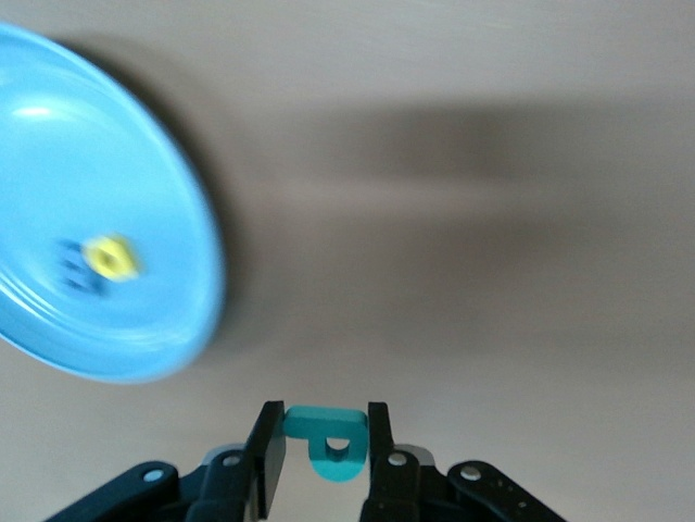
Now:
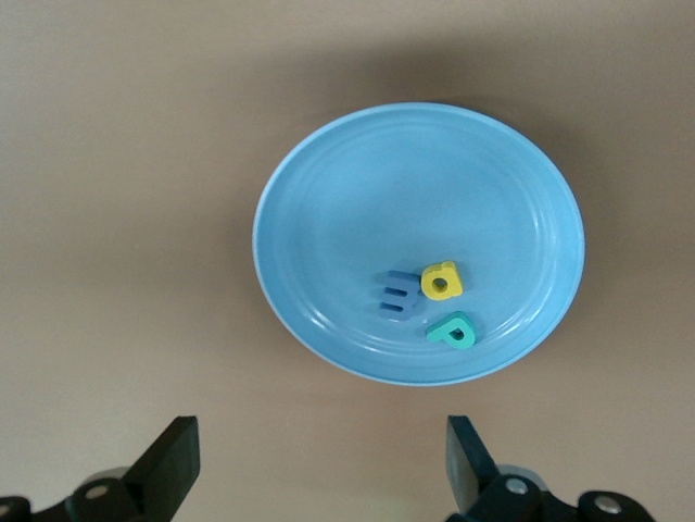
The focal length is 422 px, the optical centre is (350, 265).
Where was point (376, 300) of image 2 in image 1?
[55, 272]
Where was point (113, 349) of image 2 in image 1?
out of view
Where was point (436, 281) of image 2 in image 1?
[105, 257]
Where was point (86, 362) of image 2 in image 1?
out of view
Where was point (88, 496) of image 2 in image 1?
on the gripper
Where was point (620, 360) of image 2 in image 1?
[323, 370]
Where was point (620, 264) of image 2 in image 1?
[286, 248]
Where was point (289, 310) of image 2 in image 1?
out of view
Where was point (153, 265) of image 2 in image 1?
out of view
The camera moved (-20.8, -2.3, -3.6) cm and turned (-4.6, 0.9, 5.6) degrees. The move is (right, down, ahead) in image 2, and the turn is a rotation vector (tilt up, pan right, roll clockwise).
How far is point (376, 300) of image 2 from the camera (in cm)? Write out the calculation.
Same point in image 1: (55, 272)
Lens distortion: small
Without the rotation = (55, 272) rotated by (4.6, -0.9, -5.6) degrees = (46, 267)
Parallax in x = 46 − 376 = -330 px
Pixels from centre = 46 − 350 = -304 px
Depth = (focal length × move right − pixels from centre × move ahead) / parallax = (422 × (-20.8) − (-304) × (-3.6)) / (-330) = (-8777.6 − 1094.4) / (-330) = -9872 / (-330) = 29.9 cm
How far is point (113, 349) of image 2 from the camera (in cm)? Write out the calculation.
Same point in image 1: out of view, so can't triangulate
Depth by eye ≈ 37.5 cm
